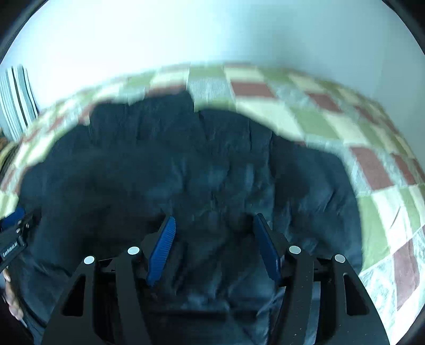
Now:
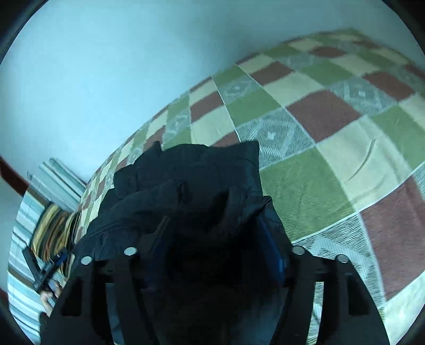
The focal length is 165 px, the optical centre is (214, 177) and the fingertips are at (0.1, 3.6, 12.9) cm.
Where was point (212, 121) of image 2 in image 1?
[270, 111]
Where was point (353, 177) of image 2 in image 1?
[390, 229]
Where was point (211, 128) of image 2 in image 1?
[269, 117]
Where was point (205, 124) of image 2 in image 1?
[260, 109]
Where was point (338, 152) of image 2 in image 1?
[384, 206]
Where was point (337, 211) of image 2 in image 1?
[383, 252]
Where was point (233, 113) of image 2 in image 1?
[299, 118]
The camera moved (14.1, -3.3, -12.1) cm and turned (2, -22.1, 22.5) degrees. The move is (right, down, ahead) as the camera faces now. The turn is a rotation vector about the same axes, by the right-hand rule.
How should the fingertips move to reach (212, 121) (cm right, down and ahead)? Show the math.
In image 1: (270, 111)
Lens distortion: large, but it mostly cancels out here
With the camera's turn undone = (270, 111) rotated by (-2, 22.1, -22.5) degrees = (314, 72)
Shift in x = 314 - 212 = 102 px
Pixels from centre = 314 - 214 = 100 px
Depth = (focal length * move right - pixels from centre * move ahead) / shift = (165 * 14.1 - 100 * (-12.1)) / 102 = (2326.5 - (-1210)) / 102 = 3536.5 / 102 = 34.7 cm
Right of the camera ~ -0.4 cm
Down from the camera ~ -12.2 cm
Offset = (right, down, depth) - fingertips = (-0.4, -12.2, 34.7) - (0.1, 3.6, 12.9) = (-0.5, -15.8, 21.8) cm
Is that point where the fingertips would close? no
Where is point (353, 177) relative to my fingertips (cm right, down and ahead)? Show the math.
In image 1: (390, 229)
Lens distortion: too large to triangulate
Depth ~ 13.1 cm
Right of the camera ~ 15.1 cm
Down from the camera ~ 0.1 cm
Offset = (right, down, depth) - fingertips = (15.1, 0.1, 13.1) - (0.1, 3.6, 12.9) = (15.0, -3.5, 0.2) cm
Is that point where the fingertips would close? no
